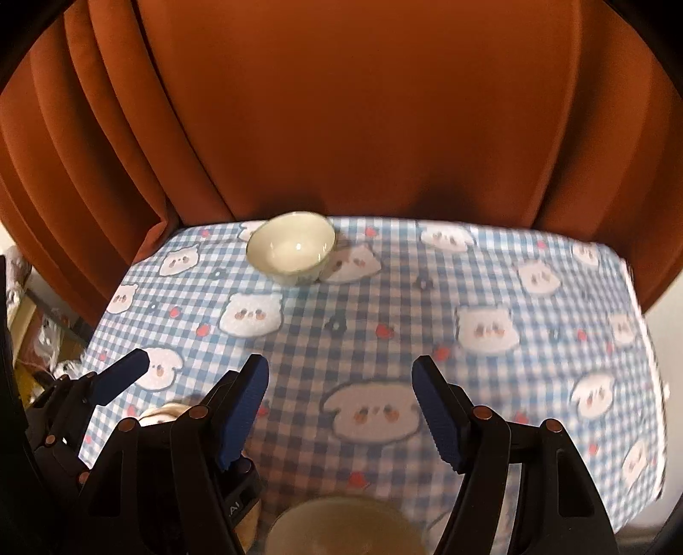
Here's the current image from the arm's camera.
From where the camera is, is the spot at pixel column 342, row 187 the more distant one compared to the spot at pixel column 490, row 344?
Yes
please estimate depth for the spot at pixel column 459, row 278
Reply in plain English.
The camera is separated from the spot at pixel column 459, row 278 by 37.6 cm.
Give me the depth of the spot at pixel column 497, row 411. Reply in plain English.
The distance from the camera to the spot at pixel column 497, row 411 is 25.2 cm.
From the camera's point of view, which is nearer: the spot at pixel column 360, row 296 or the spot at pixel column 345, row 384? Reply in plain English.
Of the spot at pixel column 360, row 296 and the spot at pixel column 345, row 384, the shallower in depth is the spot at pixel column 345, row 384.
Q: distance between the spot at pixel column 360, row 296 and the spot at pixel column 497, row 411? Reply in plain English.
The spot at pixel column 360, row 296 and the spot at pixel column 497, row 411 sit about 24.4 cm from each other.
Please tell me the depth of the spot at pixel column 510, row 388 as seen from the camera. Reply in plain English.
The z-distance from the camera to the spot at pixel column 510, row 388 is 26.7 cm.
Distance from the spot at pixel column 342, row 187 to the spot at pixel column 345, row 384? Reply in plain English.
The direct distance between the spot at pixel column 345, row 384 and the spot at pixel column 342, row 187 works out to 30.9 cm.
